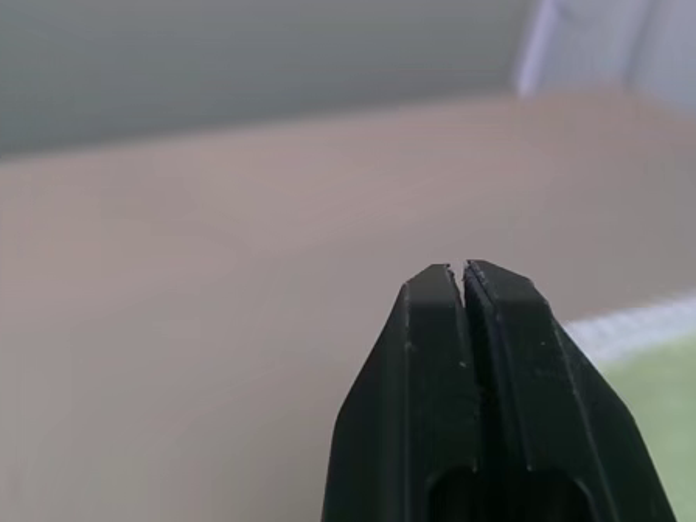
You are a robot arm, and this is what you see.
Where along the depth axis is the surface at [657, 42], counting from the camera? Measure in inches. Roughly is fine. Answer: 35 in
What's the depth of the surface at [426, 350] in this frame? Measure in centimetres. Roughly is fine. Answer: 7 cm
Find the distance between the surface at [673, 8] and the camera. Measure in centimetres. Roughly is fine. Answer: 87 cm
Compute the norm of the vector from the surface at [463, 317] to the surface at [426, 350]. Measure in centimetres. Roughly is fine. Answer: 1 cm
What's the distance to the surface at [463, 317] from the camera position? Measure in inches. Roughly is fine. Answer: 3 in
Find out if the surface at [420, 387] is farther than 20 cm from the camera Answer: No
